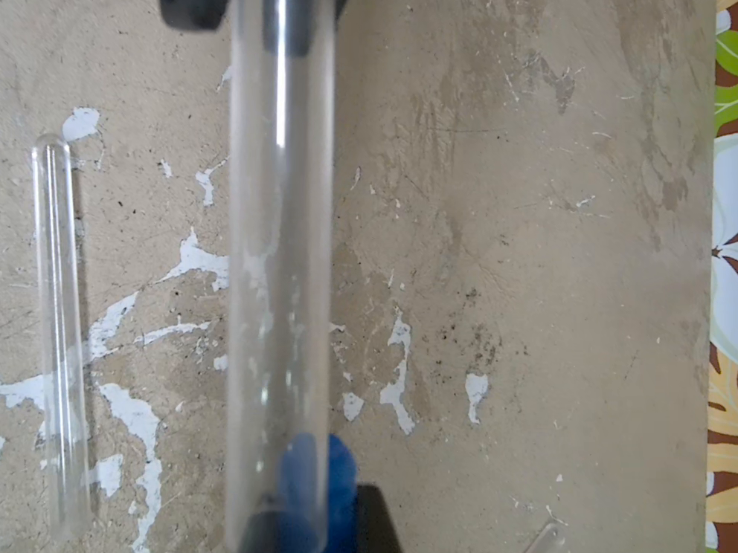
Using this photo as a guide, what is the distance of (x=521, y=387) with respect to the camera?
371mm

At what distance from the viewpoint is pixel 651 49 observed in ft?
1.536

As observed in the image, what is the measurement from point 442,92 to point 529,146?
0.088m

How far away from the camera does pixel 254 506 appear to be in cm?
7.8

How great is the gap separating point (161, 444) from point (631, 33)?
47.3cm

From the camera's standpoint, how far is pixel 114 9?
0.201m

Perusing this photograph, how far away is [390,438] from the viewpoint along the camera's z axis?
0.303 m

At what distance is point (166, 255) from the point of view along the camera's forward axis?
0.724ft

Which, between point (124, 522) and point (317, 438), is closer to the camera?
point (317, 438)

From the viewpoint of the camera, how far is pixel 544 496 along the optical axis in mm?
389

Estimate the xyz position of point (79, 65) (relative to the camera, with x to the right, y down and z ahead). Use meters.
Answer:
(-0.124, -0.085, 0.194)

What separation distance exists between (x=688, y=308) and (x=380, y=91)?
0.386 metres

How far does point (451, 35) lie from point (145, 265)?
0.769 feet

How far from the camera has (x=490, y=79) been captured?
1.136ft

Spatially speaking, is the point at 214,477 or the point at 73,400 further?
the point at 214,477

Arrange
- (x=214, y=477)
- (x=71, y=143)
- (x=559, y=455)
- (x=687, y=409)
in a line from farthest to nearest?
1. (x=687, y=409)
2. (x=559, y=455)
3. (x=214, y=477)
4. (x=71, y=143)

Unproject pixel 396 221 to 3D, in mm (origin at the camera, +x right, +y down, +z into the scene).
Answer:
(15, -31, 301)
